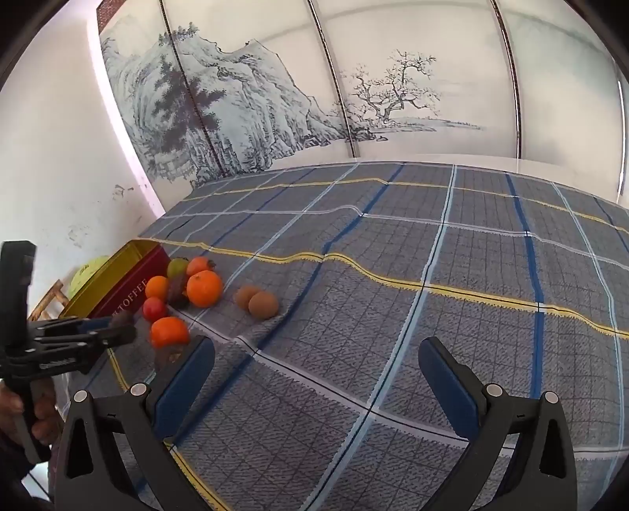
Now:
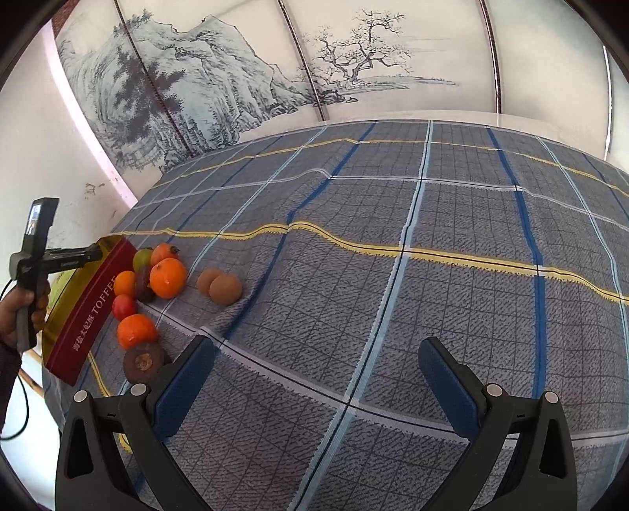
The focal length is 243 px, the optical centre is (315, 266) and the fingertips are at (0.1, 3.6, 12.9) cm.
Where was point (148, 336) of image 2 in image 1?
[182, 339]
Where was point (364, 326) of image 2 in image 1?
[387, 347]
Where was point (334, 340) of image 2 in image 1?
[361, 356]
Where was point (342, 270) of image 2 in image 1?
[371, 299]
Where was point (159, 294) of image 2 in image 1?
[194, 302]
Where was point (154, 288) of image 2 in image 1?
[190, 296]
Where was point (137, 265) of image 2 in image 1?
[172, 272]
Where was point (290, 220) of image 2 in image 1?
[326, 251]
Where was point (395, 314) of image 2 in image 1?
[413, 339]
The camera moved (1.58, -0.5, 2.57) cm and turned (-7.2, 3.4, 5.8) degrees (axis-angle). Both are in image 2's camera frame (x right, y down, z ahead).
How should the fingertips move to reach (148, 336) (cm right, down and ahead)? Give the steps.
Same point in image 1: (182, 339)
Lens distortion: too large to triangulate
Depth ≈ 16.0 cm
Right of the camera ≈ -13.9 cm
Down from the camera ≈ 5.9 cm
From the fingertips = (right, down, depth) - fingertips = (-13.9, 5.9, 16.0) - (0.1, 3.6, 12.9) = (-14.0, 2.3, 3.1) cm
Between the fingers? no
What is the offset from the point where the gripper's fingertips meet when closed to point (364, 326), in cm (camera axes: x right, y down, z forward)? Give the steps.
Same point in image 1: (387, 347)
Lens distortion: too large to triangulate
Depth ≈ 13.9 cm
Right of the camera ≈ 2.9 cm
Down from the camera ≈ 3.6 cm
From the fingertips = (right, down, depth) - fingertips = (2.9, 3.6, 13.9) - (0.1, 3.6, 12.9) = (2.8, 0.0, 1.0) cm
Between the fingers? maybe
